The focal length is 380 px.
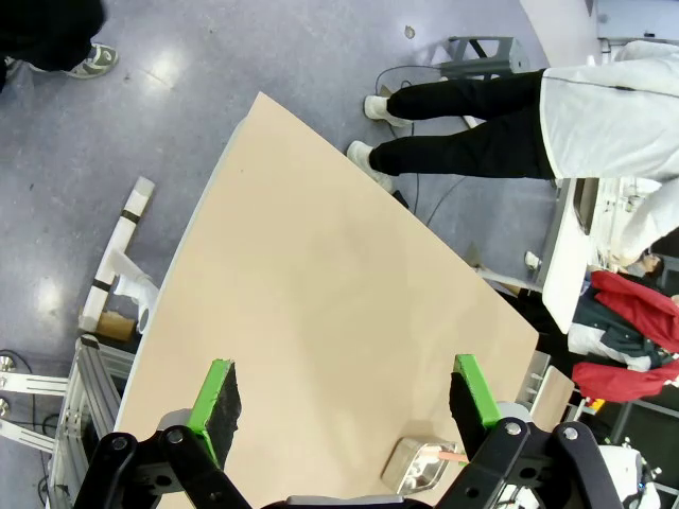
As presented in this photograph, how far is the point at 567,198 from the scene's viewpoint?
47.75 inches

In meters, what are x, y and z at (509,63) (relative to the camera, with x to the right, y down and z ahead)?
(0.875, -1.009, 1.659)

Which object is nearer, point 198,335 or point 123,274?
point 198,335

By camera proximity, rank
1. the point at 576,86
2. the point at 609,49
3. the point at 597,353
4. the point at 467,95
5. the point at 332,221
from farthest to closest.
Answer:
1. the point at 609,49
2. the point at 597,353
3. the point at 467,95
4. the point at 576,86
5. the point at 332,221

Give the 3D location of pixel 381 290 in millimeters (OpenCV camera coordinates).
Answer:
(64, 44, 572)

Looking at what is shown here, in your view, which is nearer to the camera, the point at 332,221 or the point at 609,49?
the point at 332,221

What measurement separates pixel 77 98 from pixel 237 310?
0.941 m

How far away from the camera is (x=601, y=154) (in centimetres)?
83.9

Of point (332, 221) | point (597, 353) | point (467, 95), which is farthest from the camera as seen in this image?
point (597, 353)

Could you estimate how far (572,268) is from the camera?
53.40 inches

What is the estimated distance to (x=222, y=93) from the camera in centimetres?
116.9

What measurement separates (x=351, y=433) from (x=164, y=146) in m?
0.976

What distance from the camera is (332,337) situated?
1.709 feet

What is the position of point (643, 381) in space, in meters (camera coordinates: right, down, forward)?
(1.511, 0.598, 1.415)

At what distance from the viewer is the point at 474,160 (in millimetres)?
1143

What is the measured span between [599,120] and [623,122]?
6.9 cm

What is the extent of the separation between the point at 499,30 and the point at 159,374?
10.056 feet

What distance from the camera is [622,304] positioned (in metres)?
1.623

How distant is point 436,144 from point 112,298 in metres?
1.157

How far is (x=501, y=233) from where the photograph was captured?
2542 millimetres

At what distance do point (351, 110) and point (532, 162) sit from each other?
830 millimetres

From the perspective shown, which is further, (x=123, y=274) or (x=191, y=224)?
(x=123, y=274)

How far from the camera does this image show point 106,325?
1.006 meters
